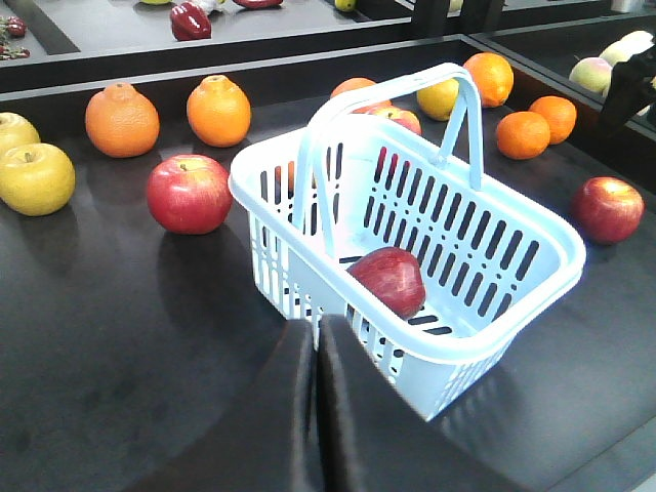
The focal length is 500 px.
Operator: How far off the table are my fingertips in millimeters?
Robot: I'd estimate 297 mm.
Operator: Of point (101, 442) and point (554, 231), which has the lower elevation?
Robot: Point (101, 442) is lower.
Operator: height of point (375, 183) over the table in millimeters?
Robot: It's 83 mm up.
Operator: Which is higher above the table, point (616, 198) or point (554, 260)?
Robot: Point (554, 260) is higher.
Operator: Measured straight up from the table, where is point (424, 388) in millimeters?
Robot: Its height is 71 mm.
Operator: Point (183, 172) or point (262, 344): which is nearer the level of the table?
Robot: It's point (262, 344).
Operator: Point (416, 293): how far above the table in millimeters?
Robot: It's 57 mm up.
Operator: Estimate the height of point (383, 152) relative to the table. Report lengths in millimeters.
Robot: It's 118 mm up.
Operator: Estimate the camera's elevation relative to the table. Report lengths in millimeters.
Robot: It's 398 mm up.
